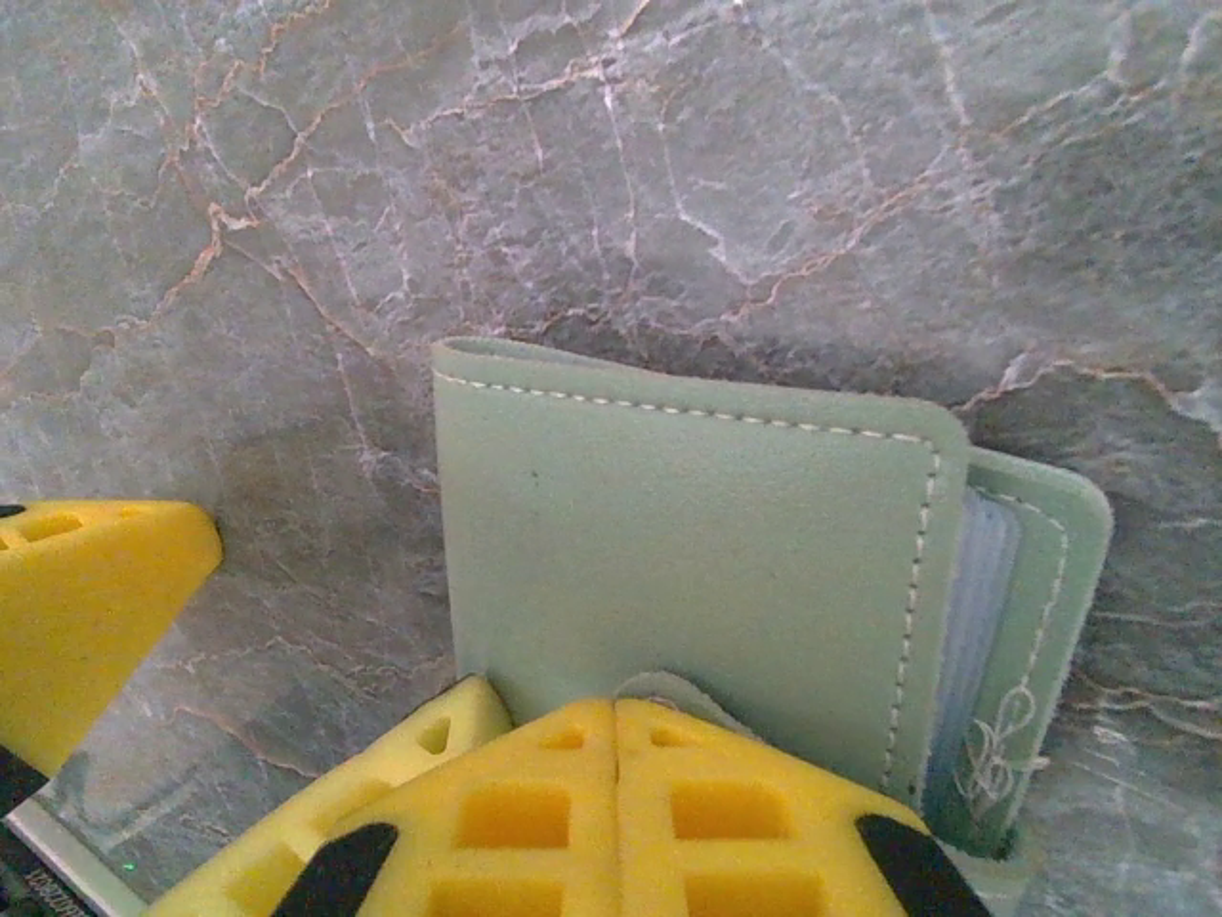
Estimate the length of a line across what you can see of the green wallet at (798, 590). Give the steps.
Real size ≈ 7.9 cm
Edge pixels: (438, 446), (1057, 694)
Size in pixels = sqrt((1057 - 438)^2 + (694 - 446)^2) = 667 px
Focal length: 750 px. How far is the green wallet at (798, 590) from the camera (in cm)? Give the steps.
Depth = focal length * real size / size in pixels = 750 * 7.9 / 667 = 8.9 cm
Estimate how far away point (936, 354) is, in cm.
8.0
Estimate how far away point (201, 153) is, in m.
0.14
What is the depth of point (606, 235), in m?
0.10
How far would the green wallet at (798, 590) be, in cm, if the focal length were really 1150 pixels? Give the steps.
Depth = focal length * real size / size in pixels = 1150 * 7.9 / 667 = 13.6 cm
